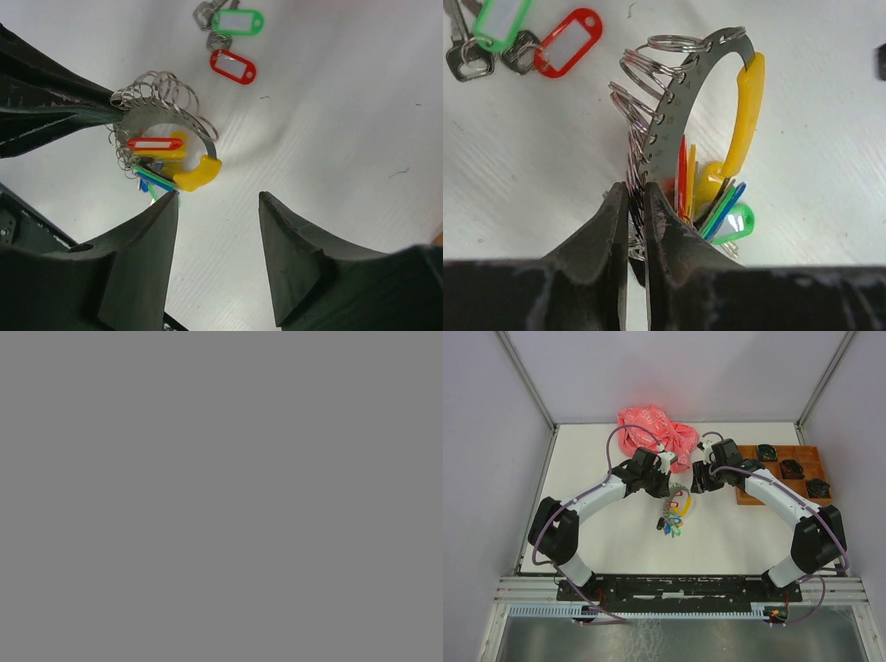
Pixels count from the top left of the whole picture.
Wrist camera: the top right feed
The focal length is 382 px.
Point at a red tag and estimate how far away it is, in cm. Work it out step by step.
Location: (569, 43)
Endpoints: (539, 72), (598, 13)
Size in the image = √((598 − 539)² + (72 − 13)²) = 83 px
True size ≈ 4.9 cm
Depth = focal length × true size / size in the image = 382 × 4.9 / 83 = 22.6 cm
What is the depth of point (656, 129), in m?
0.14
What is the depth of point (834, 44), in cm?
27.5
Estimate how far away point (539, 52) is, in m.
0.22
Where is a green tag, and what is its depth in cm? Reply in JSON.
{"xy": [501, 6], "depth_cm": 21.1}
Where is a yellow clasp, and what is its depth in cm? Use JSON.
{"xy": [745, 113], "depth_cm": 18.6}
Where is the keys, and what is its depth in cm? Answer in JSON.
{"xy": [465, 55], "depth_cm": 21.1}
